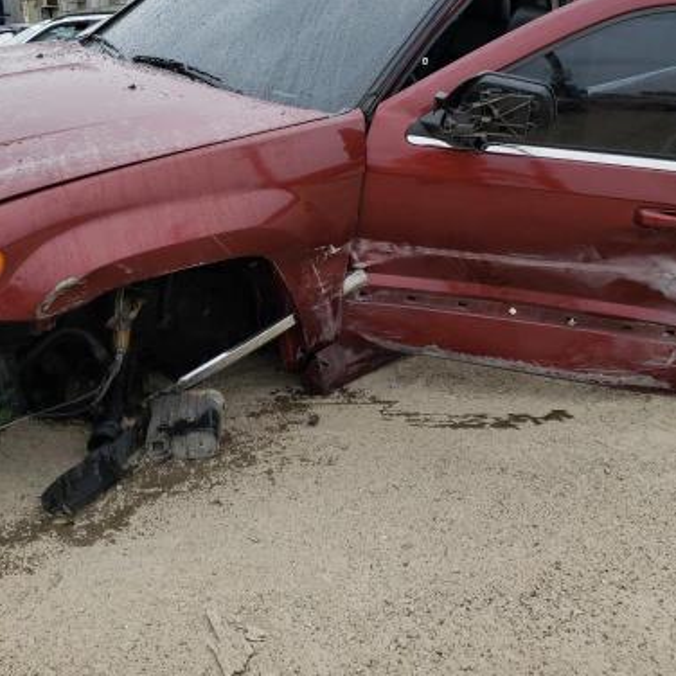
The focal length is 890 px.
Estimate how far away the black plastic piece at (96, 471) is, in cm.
272.1
